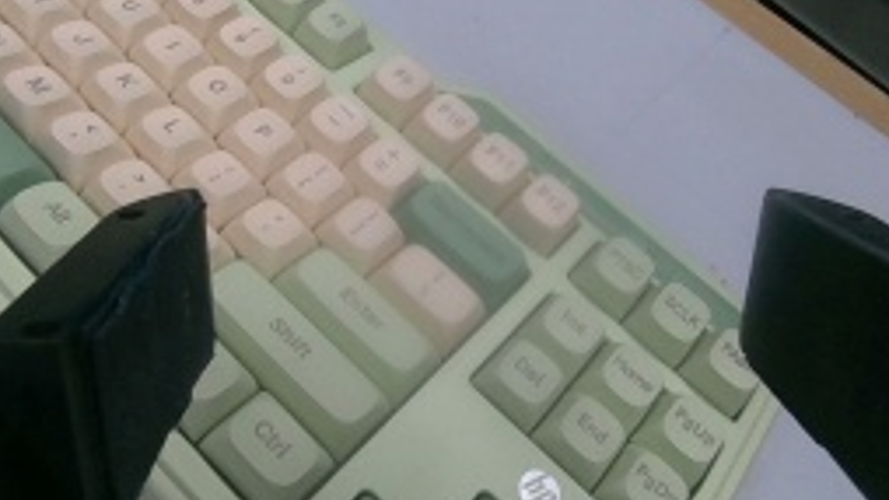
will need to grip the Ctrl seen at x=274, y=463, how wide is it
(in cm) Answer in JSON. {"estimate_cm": 2.1}
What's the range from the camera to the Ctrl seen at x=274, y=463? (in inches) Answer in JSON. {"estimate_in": 6.0}
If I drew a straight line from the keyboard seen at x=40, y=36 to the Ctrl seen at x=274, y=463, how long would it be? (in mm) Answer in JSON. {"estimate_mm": 132}
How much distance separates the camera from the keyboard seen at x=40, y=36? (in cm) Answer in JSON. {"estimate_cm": 20.4}
